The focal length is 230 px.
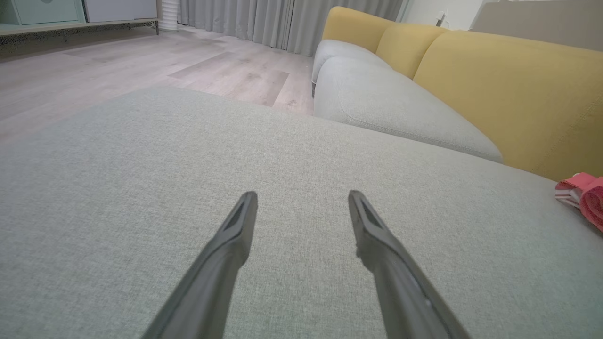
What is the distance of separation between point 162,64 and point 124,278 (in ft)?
6.429

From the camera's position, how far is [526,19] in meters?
1.086

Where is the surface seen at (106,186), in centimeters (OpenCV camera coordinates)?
(-18.1, 0.7, 20.8)

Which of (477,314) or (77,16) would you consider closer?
(477,314)

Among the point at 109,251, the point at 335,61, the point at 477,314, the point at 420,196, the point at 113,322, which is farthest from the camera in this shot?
the point at 335,61

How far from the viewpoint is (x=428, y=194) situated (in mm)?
296

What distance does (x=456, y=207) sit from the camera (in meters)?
0.286

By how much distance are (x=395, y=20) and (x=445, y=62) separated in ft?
8.077

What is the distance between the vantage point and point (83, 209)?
0.610 feet

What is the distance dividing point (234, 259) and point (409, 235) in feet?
0.688

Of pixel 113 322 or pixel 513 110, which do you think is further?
pixel 513 110

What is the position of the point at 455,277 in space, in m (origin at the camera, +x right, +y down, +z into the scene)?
(0.143, 0.091, 0.209)

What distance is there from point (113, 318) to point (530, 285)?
0.359 meters

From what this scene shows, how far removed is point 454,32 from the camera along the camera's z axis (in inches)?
49.85

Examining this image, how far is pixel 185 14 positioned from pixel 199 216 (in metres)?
4.155

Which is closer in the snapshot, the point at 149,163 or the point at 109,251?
the point at 109,251

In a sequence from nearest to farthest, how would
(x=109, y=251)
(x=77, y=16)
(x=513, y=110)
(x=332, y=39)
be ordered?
(x=109, y=251) → (x=513, y=110) → (x=77, y=16) → (x=332, y=39)

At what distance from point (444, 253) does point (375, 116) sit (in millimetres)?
495

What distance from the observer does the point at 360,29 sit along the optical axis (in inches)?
94.89

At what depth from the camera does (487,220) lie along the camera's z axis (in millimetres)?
279

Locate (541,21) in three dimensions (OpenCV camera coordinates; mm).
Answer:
(1142, -748, 1002)

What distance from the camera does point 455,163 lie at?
1.313 ft

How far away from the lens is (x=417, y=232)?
0.239 m
